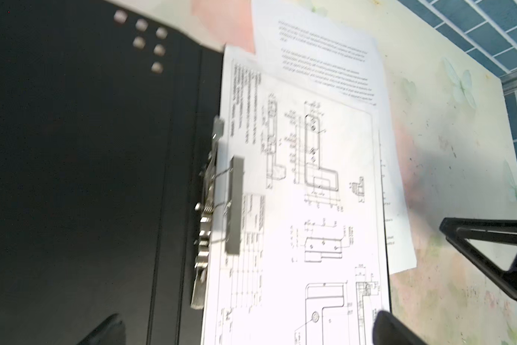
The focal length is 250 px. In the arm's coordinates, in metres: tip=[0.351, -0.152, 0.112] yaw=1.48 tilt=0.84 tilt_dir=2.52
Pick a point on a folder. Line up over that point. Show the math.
Folder: at (14, 127)
Where the gripper would land: (177, 283)
Error right in the image ≈ -0.102 m
Error up in the image ≈ 0.089 m
Image right, in the arm's axes = (cos(yaw), sin(yaw)) = (cos(1.48), sin(1.48)) = (0.091, 0.996)
Image up, in the arm's axes = (-sin(yaw), cos(yaw)) = (-0.996, 0.091)
Move = error right × image right + error up × image up = -0.102 × (0.091, 0.996) + 0.089 × (-0.996, 0.091) = (-0.098, -0.093) m
New position = tip + move = (0.351, -0.152) + (-0.098, -0.093) = (0.253, -0.245) m
Length of the move = √((-0.098)² + (-0.093)²) = 0.135 m
Already lined up (within 0.02 m)? 0.135 ≥ 0.02, so no
